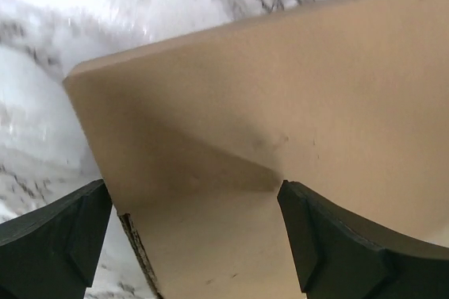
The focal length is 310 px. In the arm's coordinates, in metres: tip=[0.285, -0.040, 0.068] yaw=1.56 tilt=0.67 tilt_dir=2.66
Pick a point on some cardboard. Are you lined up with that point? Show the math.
Cardboard: at (333, 95)
Going straight down, the gripper lands at: (196, 188)
Gap right in the picture ≈ 0.067 m
Gap up in the picture ≈ 0.042 m
Picture right, in the arm's axes = (cos(yaw), sin(yaw)) = (cos(1.56), sin(1.56)) = (0.011, 1.000)
Picture up, in the arm's axes = (-sin(yaw), cos(yaw)) = (-1.000, 0.011)
Move = gap right × picture right + gap up × picture up = 0.067 × (0.011, 1.000) + 0.042 × (-1.000, 0.011) = (-0.041, 0.067) m
Goal = tip + move = (0.285, -0.040) + (-0.041, 0.067) = (0.244, 0.027) m
Distance to move = √((-0.041)² + 0.067²) = 0.079 m
Lined up (within 0.02 m)? 0.079 ≥ 0.02, so no
